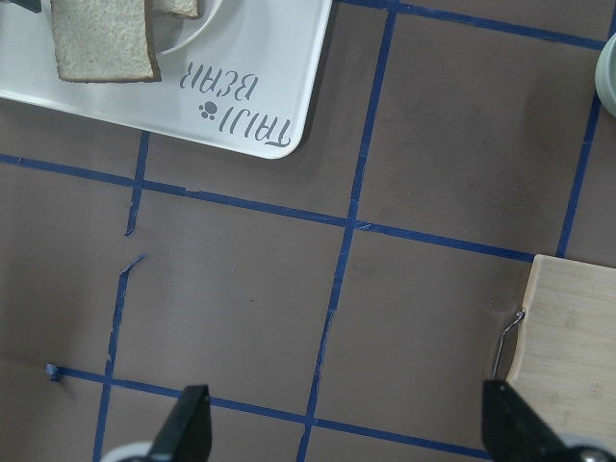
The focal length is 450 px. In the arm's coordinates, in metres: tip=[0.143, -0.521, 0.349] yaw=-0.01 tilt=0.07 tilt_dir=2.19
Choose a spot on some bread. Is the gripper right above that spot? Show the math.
Bread: at (101, 36)
Going straight down, the gripper lands at: (333, 269)
Gap right in the picture ≈ -0.232 m
Gap up in the picture ≈ 0.249 m
Picture right, in the arm's axes = (cos(yaw), sin(yaw)) = (cos(-0.01), sin(-0.01)) = (1.000, -0.010)
Picture up, in the arm's axes = (-sin(yaw), cos(yaw)) = (0.010, 1.000)
Move = gap right * picture right + gap up * picture up = -0.232 * (1.000, -0.010) + 0.249 * (0.010, 1.000) = (-0.230, 0.251) m
Target = tip + move = (0.143, -0.521) + (-0.230, 0.251) = (-0.087, -0.270) m
Length of the move = sqrt((-0.230)^2 + 0.251^2) = 0.340 m
Lined up (within 0.02 m)? 0.340 >= 0.02, so no
